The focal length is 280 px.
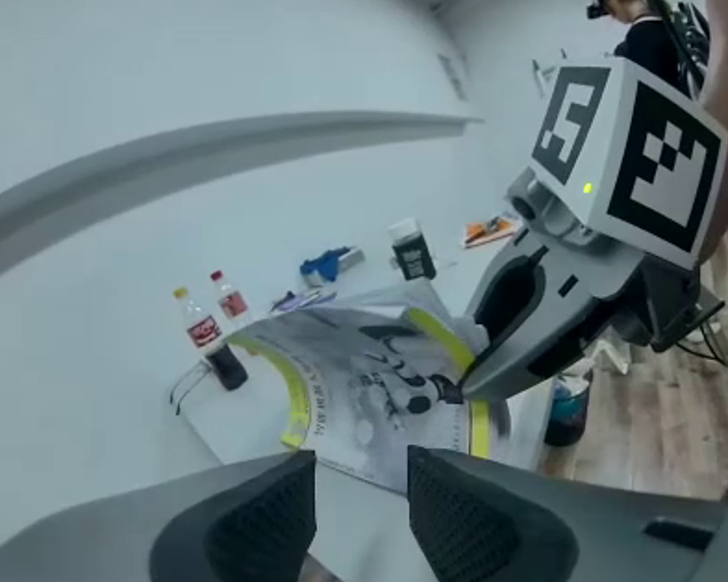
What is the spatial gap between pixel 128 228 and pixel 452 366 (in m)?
1.065

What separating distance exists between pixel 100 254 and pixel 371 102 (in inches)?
61.18

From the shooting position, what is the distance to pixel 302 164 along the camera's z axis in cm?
131.2

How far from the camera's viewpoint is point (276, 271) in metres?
1.151

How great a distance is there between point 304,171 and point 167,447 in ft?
4.282

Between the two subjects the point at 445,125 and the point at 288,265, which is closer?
the point at 288,265

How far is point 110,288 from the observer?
710 millimetres

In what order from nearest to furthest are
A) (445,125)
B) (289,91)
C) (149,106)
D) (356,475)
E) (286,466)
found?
(286,466)
(356,475)
(149,106)
(289,91)
(445,125)

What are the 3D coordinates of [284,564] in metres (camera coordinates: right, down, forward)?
(-0.030, 0.102, 0.076)

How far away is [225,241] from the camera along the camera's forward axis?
1009 millimetres

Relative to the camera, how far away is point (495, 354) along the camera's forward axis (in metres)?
0.145

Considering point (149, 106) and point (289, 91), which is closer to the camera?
point (149, 106)

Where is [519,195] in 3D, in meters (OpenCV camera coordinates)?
(0.086, -0.054, 0.142)

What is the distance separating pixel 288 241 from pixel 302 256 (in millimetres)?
95

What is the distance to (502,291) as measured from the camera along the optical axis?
0.635 ft

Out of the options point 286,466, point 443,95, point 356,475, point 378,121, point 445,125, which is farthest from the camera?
point 445,125

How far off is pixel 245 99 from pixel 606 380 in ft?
6.262

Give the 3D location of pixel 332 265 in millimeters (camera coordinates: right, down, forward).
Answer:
(-132, -107, 1180)

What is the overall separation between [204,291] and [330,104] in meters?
1.082

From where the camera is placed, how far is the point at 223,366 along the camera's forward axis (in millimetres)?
548

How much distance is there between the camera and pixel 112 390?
0.666 m

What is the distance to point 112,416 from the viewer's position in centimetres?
65.0

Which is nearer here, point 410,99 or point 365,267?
point 365,267
